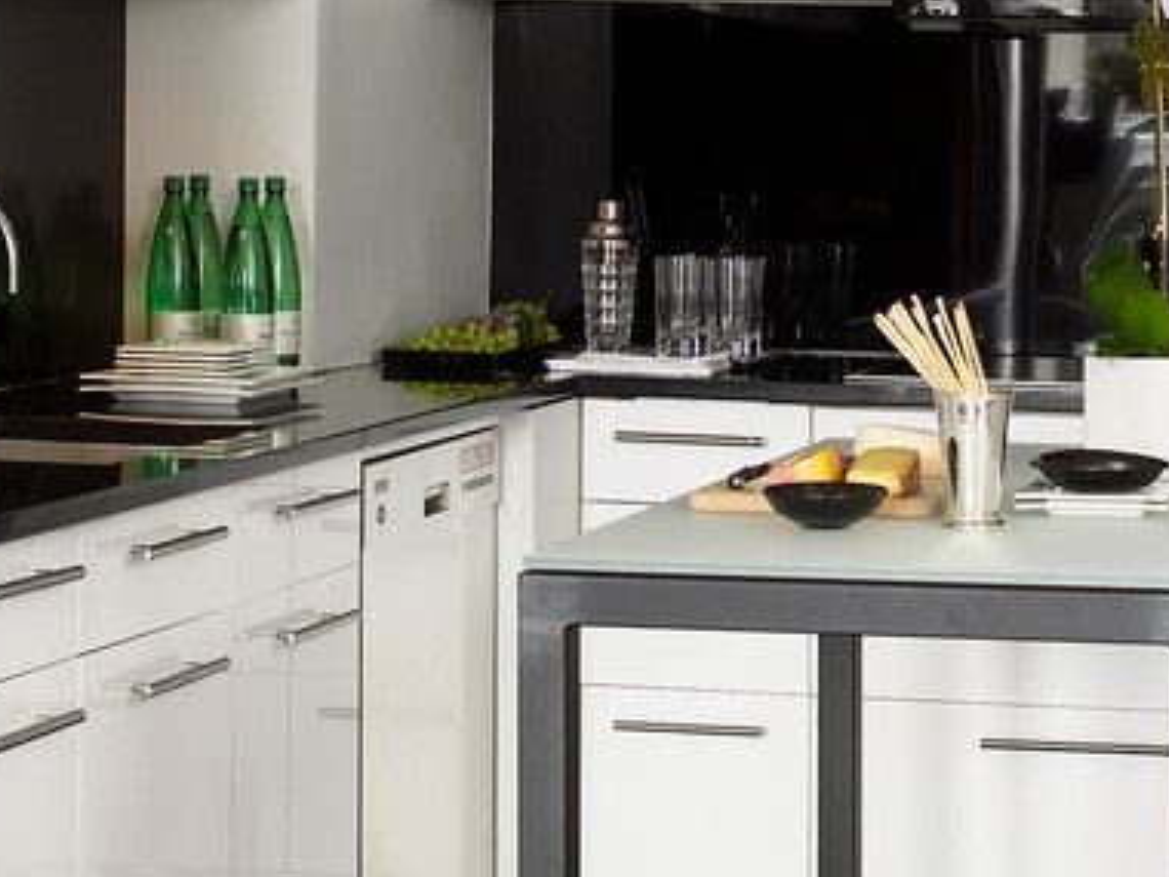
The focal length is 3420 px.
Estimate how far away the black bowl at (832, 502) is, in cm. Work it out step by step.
Edges: (766, 499), (885, 499)
Real span ≈ 12.6 cm
Span in the image = 885 - 766 = 119 px
Distance from the camera = focal length × real span / span in the image = 3420 × 12.6 / 119 = 362.1 cm
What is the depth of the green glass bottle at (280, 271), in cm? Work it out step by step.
Edges: (277, 175), (292, 368)
Real span ≈ 29.8 cm
Span in the image = √((292 - 277)² + (368 - 175)²) = 194 px
Distance from the camera = focal length × real span / span in the image = 3420 × 29.8 / 194 = 525.3 cm
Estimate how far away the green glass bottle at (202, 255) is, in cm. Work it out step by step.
Edges: (198, 173), (215, 338)
Real span ≈ 25.5 cm
Span in the image = √((215 - 198)² + (338 - 173)²) = 166 px
Distance from the camera = focal length × real span / span in the image = 3420 × 25.5 / 166 = 525.4 cm
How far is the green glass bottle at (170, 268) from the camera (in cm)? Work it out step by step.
Edges: (171, 175), (170, 340)
Real span ≈ 25.2 cm
Span in the image = √((171 - 170)² + (340 - 175)²) = 165 px
Distance from the camera = focal length × real span / span in the image = 3420 × 25.2 / 165 = 522.3 cm
